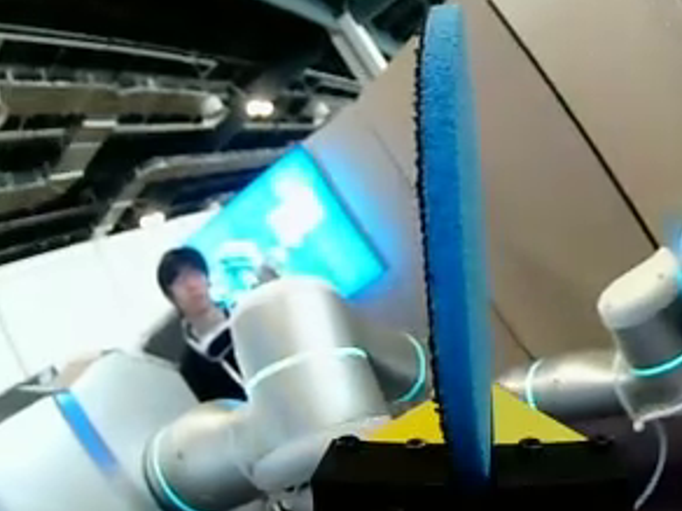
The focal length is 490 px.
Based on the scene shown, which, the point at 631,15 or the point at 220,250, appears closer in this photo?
the point at 631,15

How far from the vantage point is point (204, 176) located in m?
6.51

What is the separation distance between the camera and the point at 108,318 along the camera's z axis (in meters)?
3.02

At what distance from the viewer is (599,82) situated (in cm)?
141.6

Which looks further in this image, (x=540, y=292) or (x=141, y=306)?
(x=141, y=306)

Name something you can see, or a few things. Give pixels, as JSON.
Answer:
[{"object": "insole", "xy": [449, 267]}]

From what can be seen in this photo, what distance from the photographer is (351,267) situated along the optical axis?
80.35 inches

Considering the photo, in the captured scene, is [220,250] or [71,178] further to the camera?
[71,178]

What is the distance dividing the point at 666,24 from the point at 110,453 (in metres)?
2.01

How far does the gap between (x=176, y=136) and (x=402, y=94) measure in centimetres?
500.5

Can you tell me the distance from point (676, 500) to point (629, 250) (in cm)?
119.0

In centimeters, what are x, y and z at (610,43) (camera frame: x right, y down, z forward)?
(90.9, -74.6, 140.4)

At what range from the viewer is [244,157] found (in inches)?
257.05

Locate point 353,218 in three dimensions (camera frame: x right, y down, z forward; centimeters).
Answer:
(5.3, -15.4, 203.8)

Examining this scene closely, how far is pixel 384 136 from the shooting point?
2038 millimetres

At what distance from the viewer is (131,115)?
17.909 ft

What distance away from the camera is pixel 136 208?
633.9cm

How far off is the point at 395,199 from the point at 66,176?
4.93 metres
